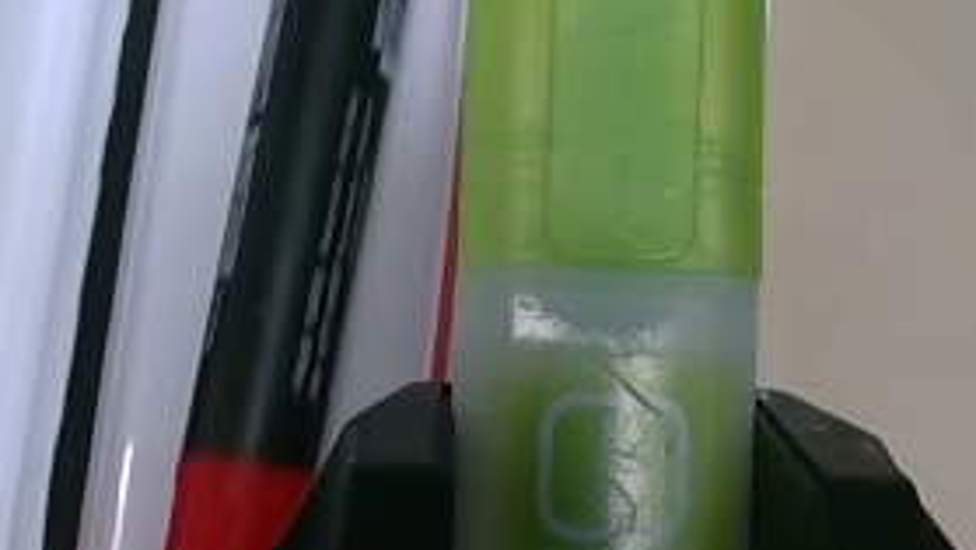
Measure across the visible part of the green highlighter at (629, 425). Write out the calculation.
True span ≈ 2.3 cm
Edges: (457, 419), (751, 430)
Span in the image = √((751 - 457)² + (430 - 419)²) = 294 px
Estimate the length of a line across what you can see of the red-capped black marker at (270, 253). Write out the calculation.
True span ≈ 1.6 cm
Edges: (225, 245), (352, 270)
Span in the image = √((352 - 225)² + (270 - 245)²) = 129 px
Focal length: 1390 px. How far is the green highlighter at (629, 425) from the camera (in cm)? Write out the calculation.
Distance = focal length × true span / span in the image = 1390 × 2.3 / 294 = 10.9 cm
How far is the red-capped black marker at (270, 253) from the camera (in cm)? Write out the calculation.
Distance = focal length × true span / span in the image = 1390 × 1.6 / 129 = 17.2 cm
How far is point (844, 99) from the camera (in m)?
0.18
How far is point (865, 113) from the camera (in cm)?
18.0
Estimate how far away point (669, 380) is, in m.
0.11
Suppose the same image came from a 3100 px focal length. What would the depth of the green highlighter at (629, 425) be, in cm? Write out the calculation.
Distance = focal length × true span / span in the image = 3100 × 2.3 / 294 = 24.3 cm
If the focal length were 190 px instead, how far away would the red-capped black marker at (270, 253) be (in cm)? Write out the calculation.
Distance = focal length × true span / span in the image = 190 × 1.6 / 129 = 2.4 cm
